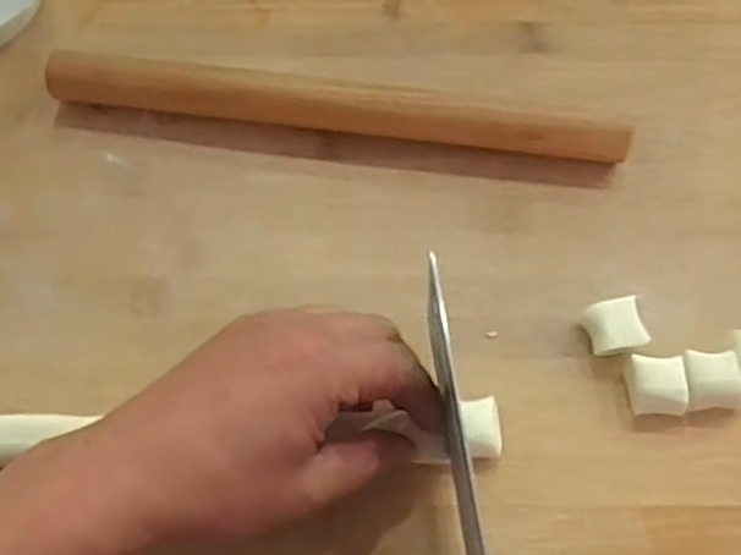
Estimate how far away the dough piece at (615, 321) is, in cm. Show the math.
Opposite edges: (579, 323), (636, 302)
Actual span ≈ 2.8 cm
Span in the image = √((636 − 579)² + (323 − 302)²) = 61 px
Focal length ≈ 780 px
Depth = focal length × actual span ÷ span in the image = 780 × 2.8 ÷ 61 = 35.8 cm
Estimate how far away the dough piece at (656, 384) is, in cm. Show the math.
Opposite edges: (626, 384), (687, 384)
Actual span ≈ 2.8 cm
Span in the image = 687 − 626 = 61 px
Depth = focal length × actual span ÷ span in the image = 780 × 2.8 ÷ 61 = 35.8 cm
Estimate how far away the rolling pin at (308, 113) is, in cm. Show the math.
Opposite edges: (46, 70), (633, 140)
Actual span ≈ 30.7 cm
Span in the image = √((633 − 46)² + (140 − 70)²) = 591 px
Depth = focal length × actual span ÷ span in the image = 780 × 30.7 ÷ 591 = 40.5 cm
